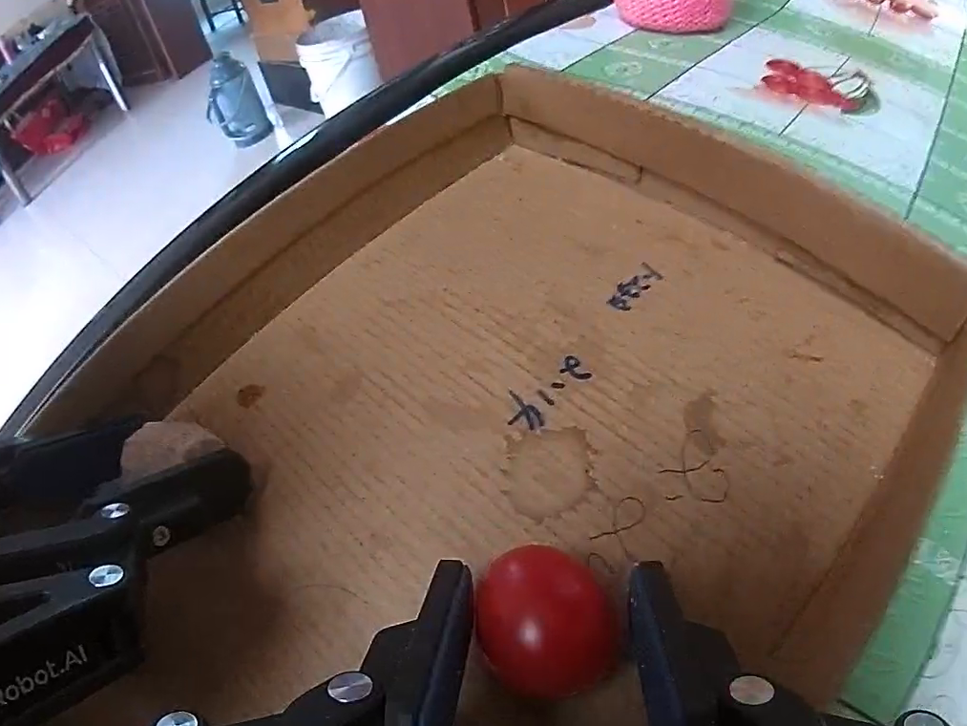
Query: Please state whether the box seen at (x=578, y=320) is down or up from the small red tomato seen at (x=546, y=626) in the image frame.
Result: up
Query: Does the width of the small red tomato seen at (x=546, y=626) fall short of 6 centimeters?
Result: yes
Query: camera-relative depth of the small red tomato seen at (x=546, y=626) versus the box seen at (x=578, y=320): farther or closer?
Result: closer
